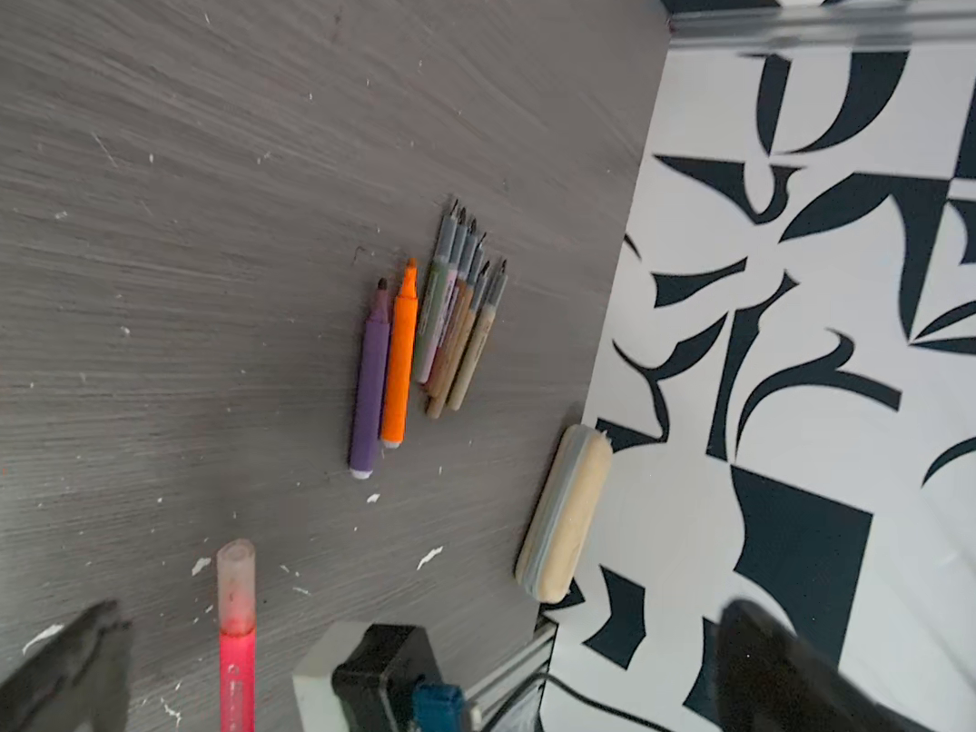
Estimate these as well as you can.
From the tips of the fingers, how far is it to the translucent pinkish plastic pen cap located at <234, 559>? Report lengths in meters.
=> about 0.199 m
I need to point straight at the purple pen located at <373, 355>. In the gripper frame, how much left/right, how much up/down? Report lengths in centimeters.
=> 2.3 cm to the left, 11.9 cm down
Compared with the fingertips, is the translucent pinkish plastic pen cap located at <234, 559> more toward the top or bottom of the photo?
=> top
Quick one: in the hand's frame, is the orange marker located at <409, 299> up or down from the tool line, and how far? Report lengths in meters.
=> 0.099 m down
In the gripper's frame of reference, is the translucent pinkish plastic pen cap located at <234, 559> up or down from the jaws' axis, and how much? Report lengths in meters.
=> 0.130 m down
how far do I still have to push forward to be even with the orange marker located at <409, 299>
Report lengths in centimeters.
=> about 30.1 cm
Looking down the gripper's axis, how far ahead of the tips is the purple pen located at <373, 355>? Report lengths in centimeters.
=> about 26.9 cm
